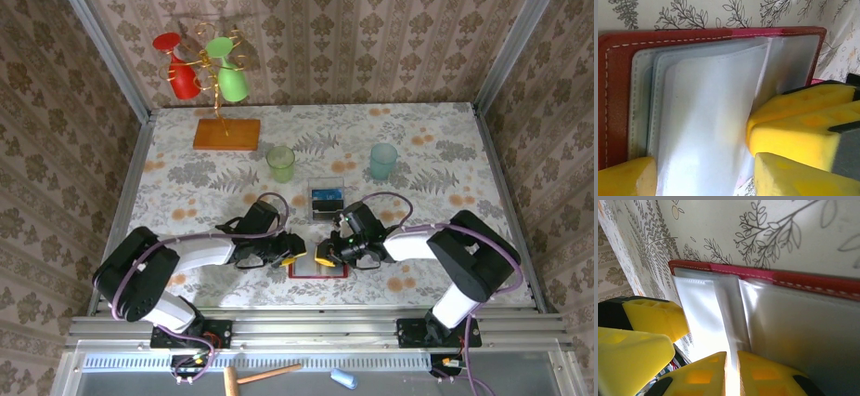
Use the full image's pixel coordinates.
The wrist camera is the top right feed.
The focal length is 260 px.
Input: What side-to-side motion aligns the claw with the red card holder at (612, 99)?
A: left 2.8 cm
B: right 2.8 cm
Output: A
